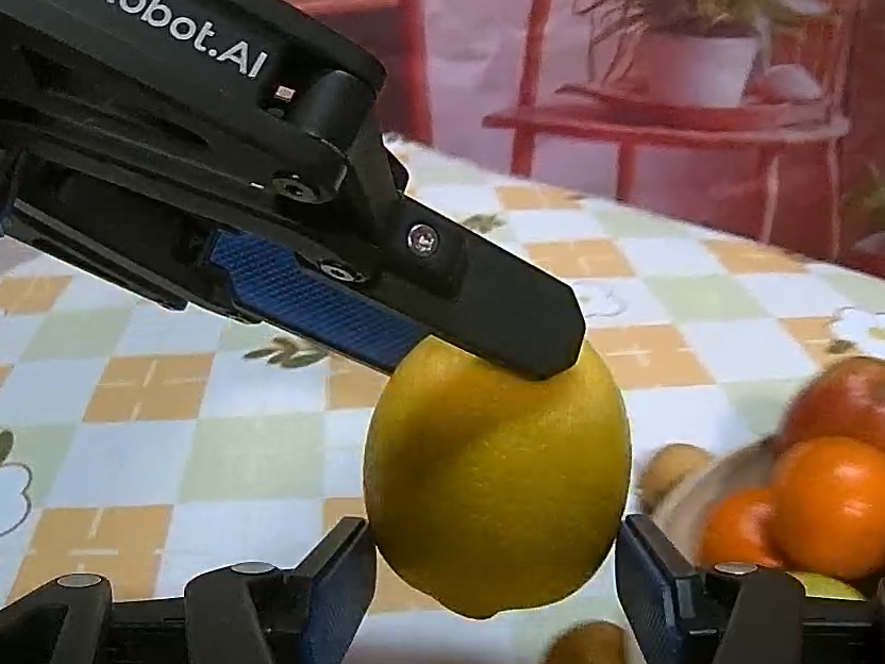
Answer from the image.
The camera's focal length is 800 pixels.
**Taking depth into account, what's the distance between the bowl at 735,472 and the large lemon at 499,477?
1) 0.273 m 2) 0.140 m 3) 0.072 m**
2

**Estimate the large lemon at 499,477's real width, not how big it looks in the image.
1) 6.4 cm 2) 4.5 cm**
2

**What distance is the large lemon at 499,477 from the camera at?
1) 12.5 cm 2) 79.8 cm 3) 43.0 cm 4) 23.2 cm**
1

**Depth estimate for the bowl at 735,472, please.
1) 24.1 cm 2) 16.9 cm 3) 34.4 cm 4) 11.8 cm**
1

